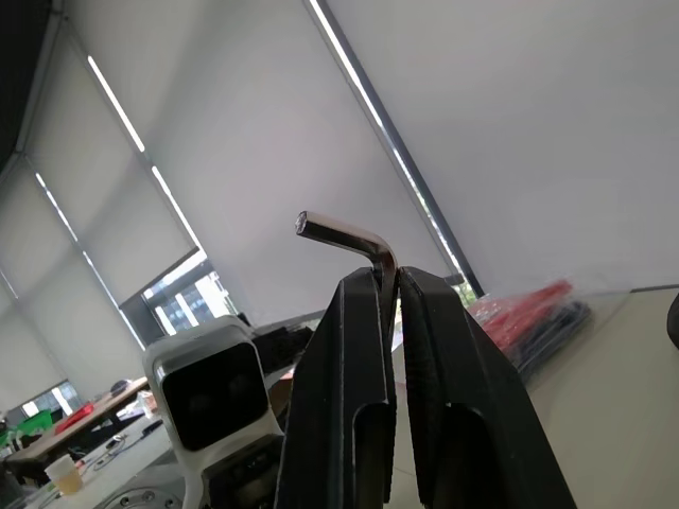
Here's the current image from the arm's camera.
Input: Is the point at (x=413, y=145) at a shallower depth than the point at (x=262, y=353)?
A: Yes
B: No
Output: B: No
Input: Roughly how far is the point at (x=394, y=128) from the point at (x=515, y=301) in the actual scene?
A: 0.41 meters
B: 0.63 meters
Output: B: 0.63 meters
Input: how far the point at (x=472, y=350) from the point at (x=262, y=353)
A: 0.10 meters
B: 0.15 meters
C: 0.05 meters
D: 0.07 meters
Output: B: 0.15 meters
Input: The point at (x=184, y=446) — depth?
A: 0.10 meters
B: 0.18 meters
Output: B: 0.18 meters
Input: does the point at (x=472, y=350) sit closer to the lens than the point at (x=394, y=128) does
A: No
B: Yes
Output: B: Yes
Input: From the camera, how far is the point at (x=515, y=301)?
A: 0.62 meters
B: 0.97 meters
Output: A: 0.62 meters
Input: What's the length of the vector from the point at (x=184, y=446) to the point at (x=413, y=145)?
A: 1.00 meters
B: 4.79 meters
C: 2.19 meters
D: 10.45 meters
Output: A: 1.00 meters
